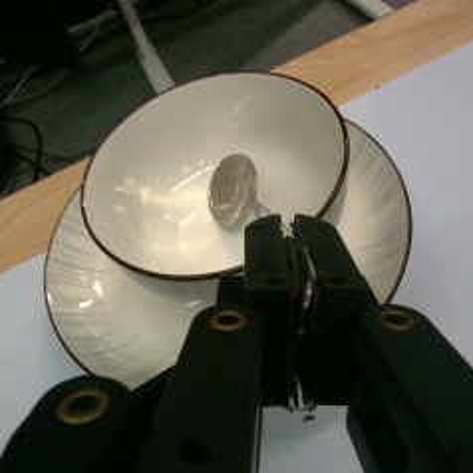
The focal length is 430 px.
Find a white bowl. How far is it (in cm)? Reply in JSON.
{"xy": [154, 199], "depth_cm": 21.5}
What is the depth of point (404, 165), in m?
0.25
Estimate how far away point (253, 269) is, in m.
0.09
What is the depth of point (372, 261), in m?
0.20
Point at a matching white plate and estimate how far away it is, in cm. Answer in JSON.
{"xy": [114, 318], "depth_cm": 21.3}
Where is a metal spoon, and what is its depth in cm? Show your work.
Pixel: (233, 185)
Edges: (208, 199), (256, 186)
Span in pixels = √((256 − 208)² + (199 − 186)²) = 50 px
Actual span ≈ 2.5 cm
Depth = focal length × actual span / span in pixels = 430 × 2.5 / 50 = 21.5 cm
